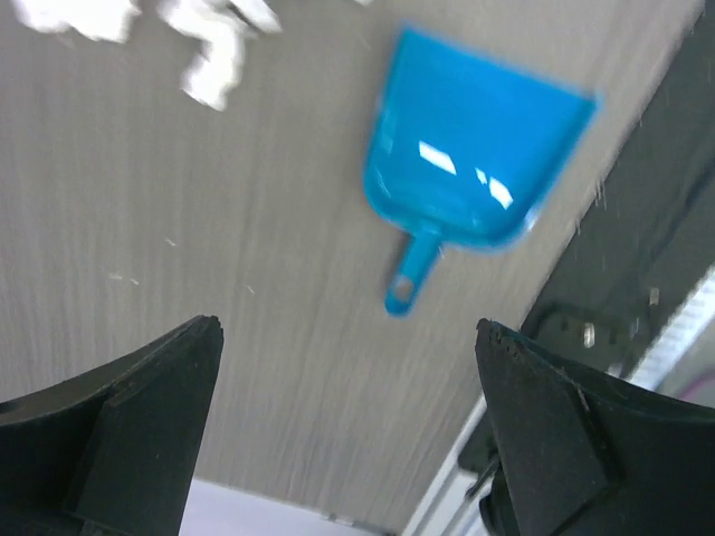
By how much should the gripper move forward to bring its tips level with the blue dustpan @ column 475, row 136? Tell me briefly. 167 millimeters forward.
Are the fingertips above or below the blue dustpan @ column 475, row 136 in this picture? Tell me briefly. In the picture, the fingertips are below the blue dustpan @ column 475, row 136.
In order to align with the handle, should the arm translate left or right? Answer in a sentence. I'd say right.
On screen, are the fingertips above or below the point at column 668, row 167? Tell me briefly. In the picture, the fingertips are below the point at column 668, row 167.
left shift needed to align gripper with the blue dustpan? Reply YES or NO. NO.
